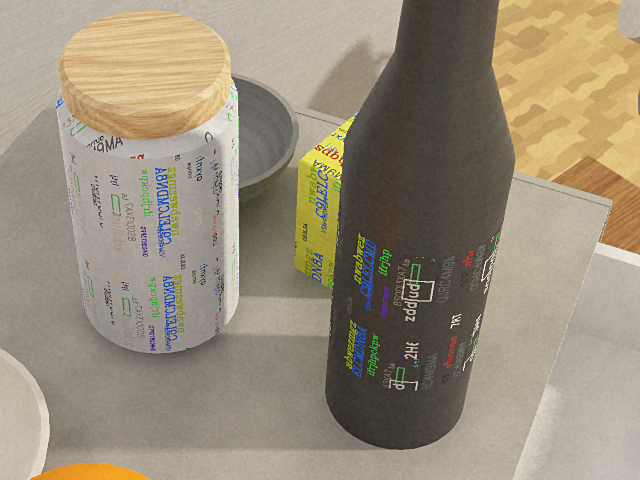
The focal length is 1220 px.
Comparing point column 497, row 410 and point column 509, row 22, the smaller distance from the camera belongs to point column 497, row 410.
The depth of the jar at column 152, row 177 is 0.453m.
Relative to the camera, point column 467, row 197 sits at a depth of 0.406m.
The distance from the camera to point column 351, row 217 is 0.430m.
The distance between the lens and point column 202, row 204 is 0.474m.
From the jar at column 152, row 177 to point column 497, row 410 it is 0.181m.
